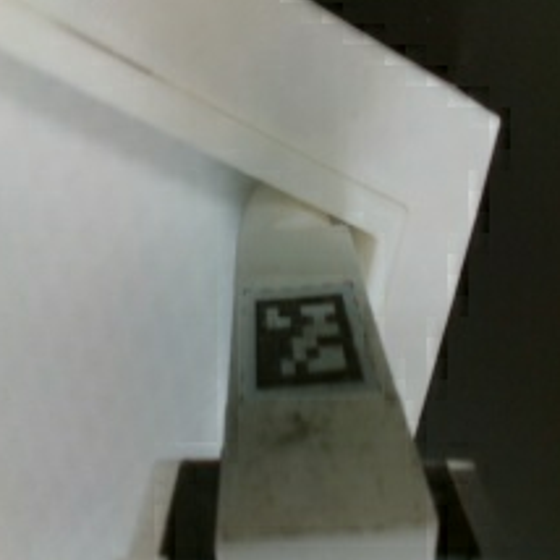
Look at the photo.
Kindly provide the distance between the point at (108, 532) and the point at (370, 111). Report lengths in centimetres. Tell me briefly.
It's about 13.4 centimetres.
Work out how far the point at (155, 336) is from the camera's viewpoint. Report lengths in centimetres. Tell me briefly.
Maybe 14.5 centimetres.
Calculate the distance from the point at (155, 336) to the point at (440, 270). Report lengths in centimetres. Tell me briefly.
Close to 9.5 centimetres.
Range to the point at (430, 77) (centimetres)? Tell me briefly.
10.6 centimetres.
